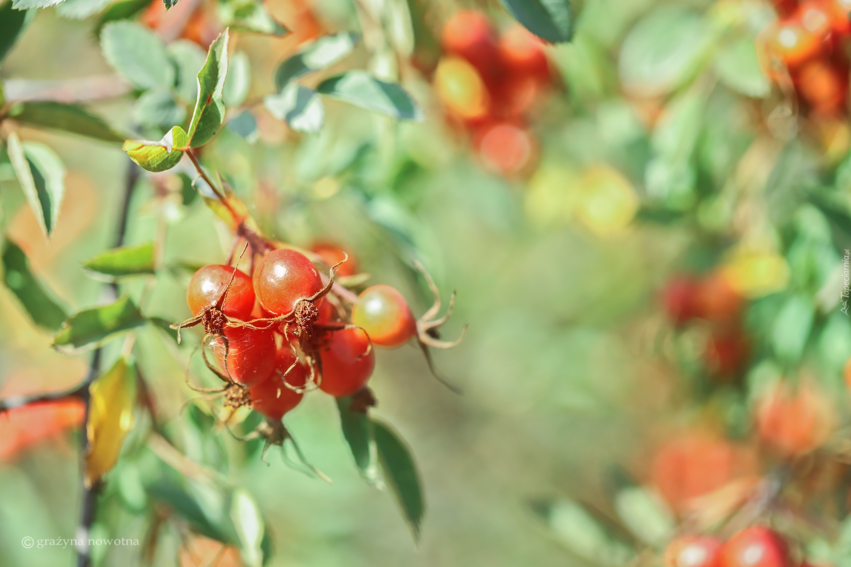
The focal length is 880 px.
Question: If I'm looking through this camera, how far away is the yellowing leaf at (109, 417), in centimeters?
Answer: about 17.0 cm

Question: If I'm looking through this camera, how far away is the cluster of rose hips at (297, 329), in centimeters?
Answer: about 13.7 cm

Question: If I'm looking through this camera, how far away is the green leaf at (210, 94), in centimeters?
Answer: about 13.6 cm

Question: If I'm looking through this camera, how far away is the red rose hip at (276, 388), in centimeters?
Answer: about 14.7 cm

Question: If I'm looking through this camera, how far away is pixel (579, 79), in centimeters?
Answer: about 25.3 cm

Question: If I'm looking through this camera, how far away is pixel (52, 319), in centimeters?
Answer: about 18.6 cm

